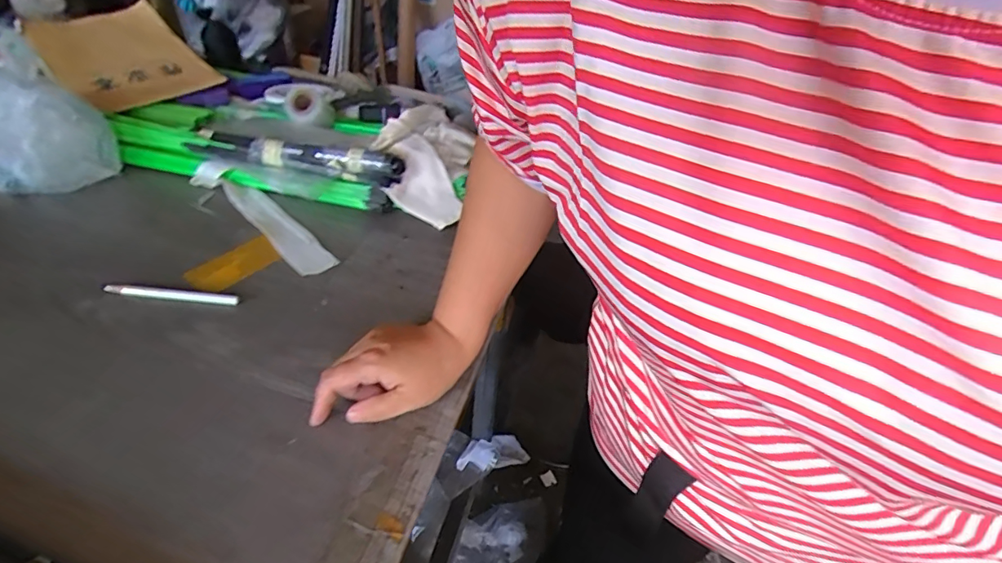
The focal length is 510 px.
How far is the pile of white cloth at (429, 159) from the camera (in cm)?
65.4
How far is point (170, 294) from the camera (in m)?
0.48
